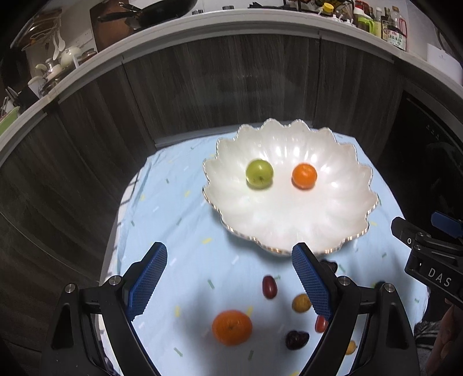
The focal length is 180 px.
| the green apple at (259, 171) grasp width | 4.7 centimeters |
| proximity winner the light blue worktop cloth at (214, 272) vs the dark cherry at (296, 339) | the dark cherry |
